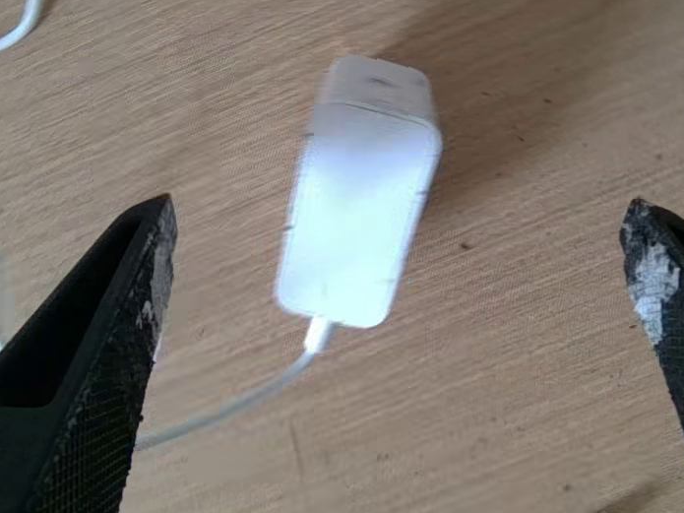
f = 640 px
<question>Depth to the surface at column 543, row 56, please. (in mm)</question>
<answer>~185mm</answer>
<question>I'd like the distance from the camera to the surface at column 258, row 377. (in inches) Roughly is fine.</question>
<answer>~9in</answer>
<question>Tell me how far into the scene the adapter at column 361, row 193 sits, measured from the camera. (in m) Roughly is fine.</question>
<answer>~0.14m</answer>
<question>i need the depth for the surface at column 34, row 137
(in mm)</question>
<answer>~191mm</answer>
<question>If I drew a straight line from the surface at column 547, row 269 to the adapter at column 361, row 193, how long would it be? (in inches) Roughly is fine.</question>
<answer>~4in</answer>
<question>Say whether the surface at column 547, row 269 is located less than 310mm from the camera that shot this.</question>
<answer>Yes</answer>
